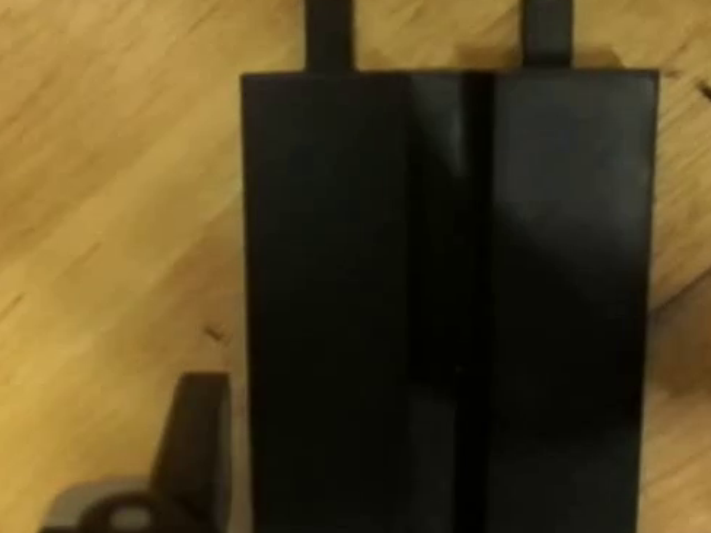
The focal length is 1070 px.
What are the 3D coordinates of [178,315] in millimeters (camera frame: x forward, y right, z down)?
(181, -30, 8)

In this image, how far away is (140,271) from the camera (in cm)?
17.9

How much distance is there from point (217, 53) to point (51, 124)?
3.0 cm

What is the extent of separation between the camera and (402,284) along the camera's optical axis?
166mm

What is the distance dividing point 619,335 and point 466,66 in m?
0.050

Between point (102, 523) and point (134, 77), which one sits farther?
point (134, 77)

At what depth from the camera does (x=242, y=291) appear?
18.1 centimetres

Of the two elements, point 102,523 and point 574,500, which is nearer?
point 102,523

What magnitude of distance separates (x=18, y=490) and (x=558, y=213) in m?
0.104

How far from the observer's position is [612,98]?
0.537 feet

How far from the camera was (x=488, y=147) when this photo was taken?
165 millimetres

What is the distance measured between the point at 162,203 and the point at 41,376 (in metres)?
0.037

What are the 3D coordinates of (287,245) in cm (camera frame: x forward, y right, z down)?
(16.3, -1.0, -0.3)

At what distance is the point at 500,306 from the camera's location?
167 mm

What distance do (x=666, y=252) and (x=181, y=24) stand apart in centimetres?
9.0

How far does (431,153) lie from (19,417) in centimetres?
8.4

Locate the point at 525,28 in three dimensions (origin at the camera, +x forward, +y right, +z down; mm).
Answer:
(174, 27, -39)

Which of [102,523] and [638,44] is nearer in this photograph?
[102,523]

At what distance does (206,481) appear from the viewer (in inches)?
4.96

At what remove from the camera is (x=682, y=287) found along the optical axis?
7.36 inches

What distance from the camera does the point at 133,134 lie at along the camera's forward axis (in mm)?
175
